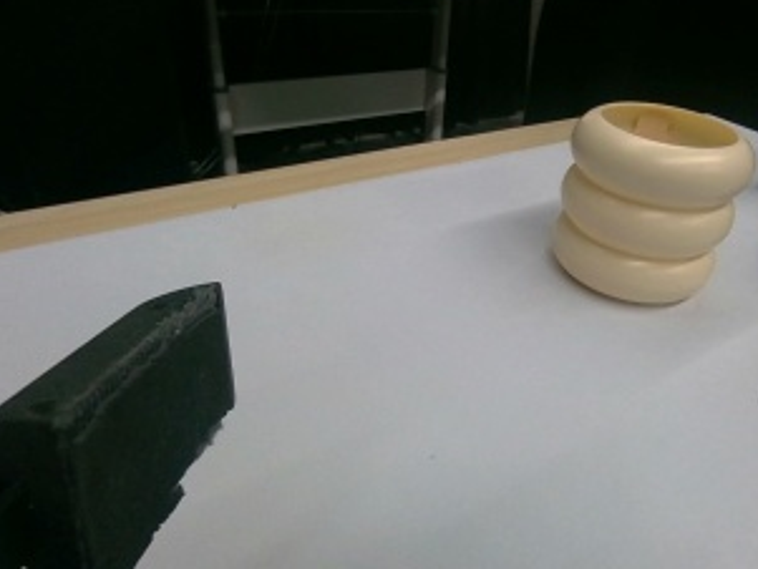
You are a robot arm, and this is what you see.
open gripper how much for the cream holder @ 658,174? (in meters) around 0.097 meters
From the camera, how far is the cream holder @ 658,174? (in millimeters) around 283 millimeters
